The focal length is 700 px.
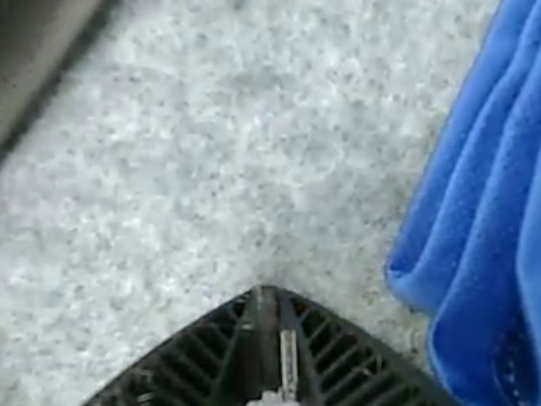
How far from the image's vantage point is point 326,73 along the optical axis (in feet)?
0.377

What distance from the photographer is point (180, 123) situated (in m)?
0.118

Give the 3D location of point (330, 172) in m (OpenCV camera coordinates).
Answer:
(0.010, -0.005, 0.118)

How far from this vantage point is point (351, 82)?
11.5 cm

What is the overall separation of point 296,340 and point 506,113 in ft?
0.159

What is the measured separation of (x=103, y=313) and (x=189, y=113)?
39mm

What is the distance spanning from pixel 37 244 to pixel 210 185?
0.104 feet

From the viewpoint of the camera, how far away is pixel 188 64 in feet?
0.381

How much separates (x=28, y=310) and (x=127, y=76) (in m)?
0.045

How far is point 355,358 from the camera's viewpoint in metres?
0.102

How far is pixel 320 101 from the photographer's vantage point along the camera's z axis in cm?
11.6

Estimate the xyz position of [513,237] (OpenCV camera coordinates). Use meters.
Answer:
(0.039, 0.006, 0.112)

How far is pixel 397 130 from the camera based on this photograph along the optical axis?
11.6 centimetres

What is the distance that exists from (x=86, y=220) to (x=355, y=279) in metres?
0.048

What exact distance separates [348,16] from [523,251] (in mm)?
47

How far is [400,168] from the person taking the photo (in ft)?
0.386

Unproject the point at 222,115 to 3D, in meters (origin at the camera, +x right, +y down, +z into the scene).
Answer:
(-0.008, -0.015, 0.117)

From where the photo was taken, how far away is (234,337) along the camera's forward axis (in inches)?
4.19
